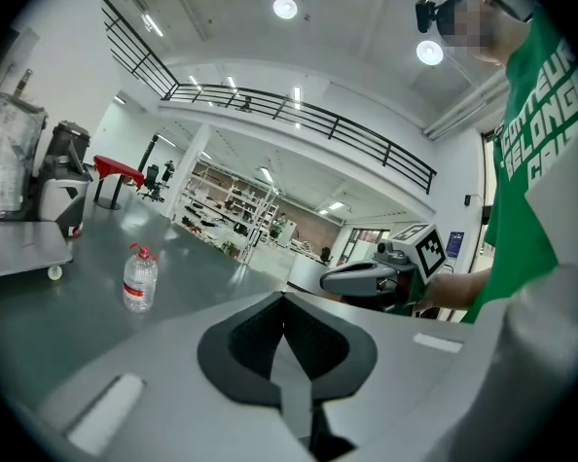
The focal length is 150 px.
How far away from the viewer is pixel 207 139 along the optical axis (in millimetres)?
2809

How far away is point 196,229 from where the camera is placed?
3.263 metres

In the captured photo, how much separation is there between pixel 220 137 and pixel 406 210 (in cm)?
534.2

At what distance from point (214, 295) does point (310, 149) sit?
2.777m

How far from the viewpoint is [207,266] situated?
2027mm

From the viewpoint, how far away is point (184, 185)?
2.833m

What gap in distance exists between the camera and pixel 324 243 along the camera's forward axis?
7.458m

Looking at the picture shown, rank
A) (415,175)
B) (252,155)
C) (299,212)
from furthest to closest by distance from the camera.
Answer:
(299,212) > (252,155) > (415,175)

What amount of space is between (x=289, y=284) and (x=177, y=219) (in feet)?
11.864

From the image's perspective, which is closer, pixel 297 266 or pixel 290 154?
pixel 297 266

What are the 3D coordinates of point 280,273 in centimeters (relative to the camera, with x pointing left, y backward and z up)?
(21.3, -376.9, -112.7)

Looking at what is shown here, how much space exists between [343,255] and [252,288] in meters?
5.814

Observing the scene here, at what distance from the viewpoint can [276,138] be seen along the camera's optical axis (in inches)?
98.54

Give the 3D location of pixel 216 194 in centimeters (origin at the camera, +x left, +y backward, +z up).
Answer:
(349.0, -644.6, 175.8)

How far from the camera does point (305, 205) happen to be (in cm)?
715.5

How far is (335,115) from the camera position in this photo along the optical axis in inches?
101.92

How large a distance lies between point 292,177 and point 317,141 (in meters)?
2.441

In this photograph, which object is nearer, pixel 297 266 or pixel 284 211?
pixel 297 266

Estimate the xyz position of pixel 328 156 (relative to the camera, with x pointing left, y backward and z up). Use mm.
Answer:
(-736, -2457, 1376)

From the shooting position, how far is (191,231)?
3018 mm

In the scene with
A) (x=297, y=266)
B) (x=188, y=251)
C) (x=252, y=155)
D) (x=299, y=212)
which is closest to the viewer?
(x=297, y=266)

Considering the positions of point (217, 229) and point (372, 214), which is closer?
point (217, 229)

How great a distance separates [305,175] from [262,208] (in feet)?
6.953
